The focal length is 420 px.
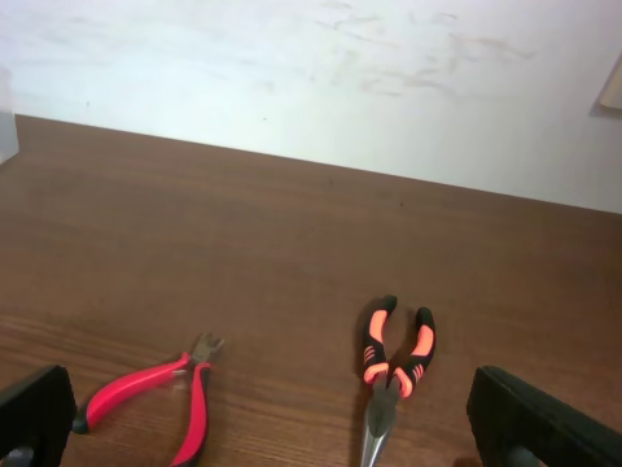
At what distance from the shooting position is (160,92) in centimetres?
58.4

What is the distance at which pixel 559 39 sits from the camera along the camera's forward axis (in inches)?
20.92

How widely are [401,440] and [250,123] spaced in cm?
46.1

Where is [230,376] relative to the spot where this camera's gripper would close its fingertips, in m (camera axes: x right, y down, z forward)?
(-0.047, 0.066, 0.197)

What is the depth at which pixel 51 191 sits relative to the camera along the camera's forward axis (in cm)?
44.9

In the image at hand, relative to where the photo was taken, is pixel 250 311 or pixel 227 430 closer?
pixel 227 430

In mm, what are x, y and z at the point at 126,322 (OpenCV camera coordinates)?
(-143, 69, 313)

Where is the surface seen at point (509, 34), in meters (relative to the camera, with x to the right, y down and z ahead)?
(0.239, -0.241, 0.531)

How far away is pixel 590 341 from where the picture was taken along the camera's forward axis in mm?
396

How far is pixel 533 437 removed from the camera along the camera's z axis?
3.09 inches

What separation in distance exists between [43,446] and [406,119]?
22.75 inches

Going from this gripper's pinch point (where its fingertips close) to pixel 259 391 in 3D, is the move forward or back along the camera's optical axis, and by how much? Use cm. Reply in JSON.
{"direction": "forward", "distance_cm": 19.3}

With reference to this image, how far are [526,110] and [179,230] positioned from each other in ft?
1.540

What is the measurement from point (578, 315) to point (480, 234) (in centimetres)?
13.8

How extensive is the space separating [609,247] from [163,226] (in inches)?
21.07

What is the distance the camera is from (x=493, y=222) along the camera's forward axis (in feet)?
1.834

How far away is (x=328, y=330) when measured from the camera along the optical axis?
1.139 feet

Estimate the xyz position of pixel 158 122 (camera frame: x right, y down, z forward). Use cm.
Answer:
(-22.7, -16.6, 60.7)

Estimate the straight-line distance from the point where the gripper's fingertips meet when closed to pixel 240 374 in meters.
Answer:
0.215

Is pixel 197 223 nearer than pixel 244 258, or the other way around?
pixel 244 258

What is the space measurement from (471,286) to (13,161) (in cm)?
55.2

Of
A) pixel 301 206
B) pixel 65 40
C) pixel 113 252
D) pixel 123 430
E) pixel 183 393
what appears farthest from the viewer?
pixel 65 40

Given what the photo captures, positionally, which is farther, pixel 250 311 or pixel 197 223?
pixel 197 223

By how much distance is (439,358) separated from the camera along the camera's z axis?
0.345m

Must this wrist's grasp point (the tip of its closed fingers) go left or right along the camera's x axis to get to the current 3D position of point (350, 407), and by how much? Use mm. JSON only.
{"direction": "right", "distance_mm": 36}

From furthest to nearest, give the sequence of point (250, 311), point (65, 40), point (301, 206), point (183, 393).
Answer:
1. point (65, 40)
2. point (301, 206)
3. point (250, 311)
4. point (183, 393)

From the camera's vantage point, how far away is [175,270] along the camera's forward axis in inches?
14.74
